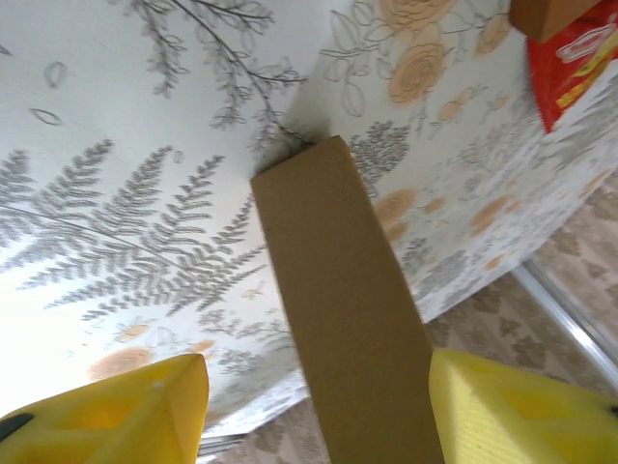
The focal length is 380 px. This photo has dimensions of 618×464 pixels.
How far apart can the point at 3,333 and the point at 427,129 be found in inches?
8.31

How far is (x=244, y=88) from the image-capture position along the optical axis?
4.66 inches

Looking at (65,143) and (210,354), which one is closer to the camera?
(65,143)

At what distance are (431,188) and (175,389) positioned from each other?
0.711ft

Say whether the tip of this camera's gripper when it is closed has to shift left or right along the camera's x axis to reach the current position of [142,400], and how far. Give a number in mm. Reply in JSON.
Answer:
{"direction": "left", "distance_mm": 33}

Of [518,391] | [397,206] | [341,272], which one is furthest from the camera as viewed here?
[397,206]

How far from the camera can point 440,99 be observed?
17.7 cm

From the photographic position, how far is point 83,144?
0.349 feet

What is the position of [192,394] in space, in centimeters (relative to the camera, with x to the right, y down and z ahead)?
(-2.7, 3.7, 8.4)

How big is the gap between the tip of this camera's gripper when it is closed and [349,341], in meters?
0.025

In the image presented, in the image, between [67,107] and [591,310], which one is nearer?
[67,107]

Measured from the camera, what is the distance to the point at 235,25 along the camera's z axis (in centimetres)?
10.1

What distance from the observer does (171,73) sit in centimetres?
10.3

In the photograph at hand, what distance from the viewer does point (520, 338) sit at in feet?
2.640

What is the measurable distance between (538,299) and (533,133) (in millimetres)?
694

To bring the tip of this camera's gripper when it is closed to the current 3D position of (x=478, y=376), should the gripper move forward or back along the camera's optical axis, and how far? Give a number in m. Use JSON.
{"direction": "back", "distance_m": 0.019}

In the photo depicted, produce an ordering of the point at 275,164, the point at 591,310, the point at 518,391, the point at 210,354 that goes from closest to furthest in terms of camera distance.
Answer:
the point at 518,391, the point at 275,164, the point at 210,354, the point at 591,310

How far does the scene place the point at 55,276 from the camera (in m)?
0.142

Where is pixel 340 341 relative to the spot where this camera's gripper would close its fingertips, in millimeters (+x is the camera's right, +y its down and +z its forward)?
(7, 0, 24)

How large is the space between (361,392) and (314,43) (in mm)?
108

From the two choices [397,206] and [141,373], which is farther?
[397,206]

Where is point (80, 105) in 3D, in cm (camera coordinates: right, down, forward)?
(-6.1, -3.3, 9.8)

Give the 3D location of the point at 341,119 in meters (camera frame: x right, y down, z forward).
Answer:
(0.012, -0.046, 0.153)

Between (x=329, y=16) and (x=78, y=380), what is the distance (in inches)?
9.11

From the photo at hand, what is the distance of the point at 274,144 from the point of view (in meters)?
0.145

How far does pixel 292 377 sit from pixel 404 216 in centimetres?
34.8

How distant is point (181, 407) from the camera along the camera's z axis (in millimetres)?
78
